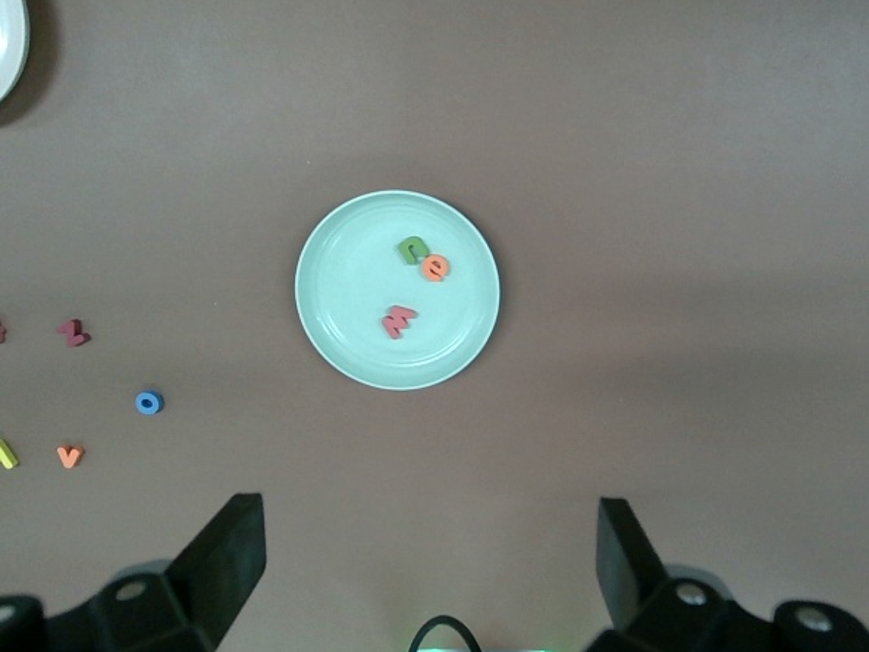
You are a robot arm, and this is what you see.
Say how far the tool tip is from the green plate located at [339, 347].

43.4 cm

